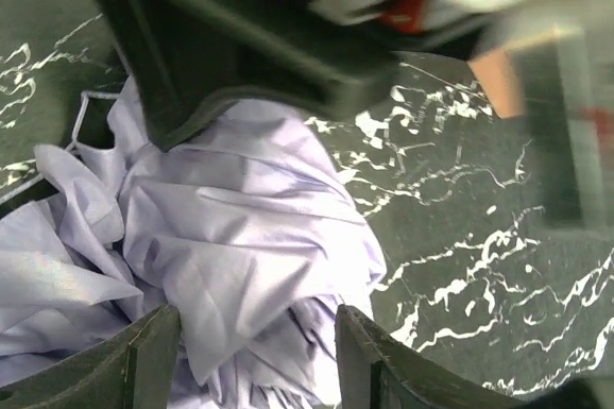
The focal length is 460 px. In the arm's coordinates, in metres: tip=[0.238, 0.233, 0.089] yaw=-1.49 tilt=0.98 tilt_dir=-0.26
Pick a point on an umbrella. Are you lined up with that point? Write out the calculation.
Umbrella: pixel (253, 244)
Going straight down, the gripper lands at: (254, 314)
Error right in the picture ≈ -0.001 m
Error up in the picture ≈ 0.022 m
Picture right, in the arm's axes = (cos(yaw), sin(yaw)) = (cos(-1.49), sin(-1.49)) = (0.081, -0.997)
Picture up, in the arm's axes = (-sin(yaw), cos(yaw)) = (0.997, 0.081)
Move = error right · picture right + error up · picture up = -0.001 · (0.081, -0.997) + 0.022 · (0.997, 0.081) = (0.022, 0.003) m
New position = tip + move = (0.238, 0.233) + (0.022, 0.003) = (0.260, 0.236) m
Distance to move = √(0.022² + 0.003²) = 0.022 m
Lined up (within 0.02 m)? 0.022 ≥ 0.02, so no
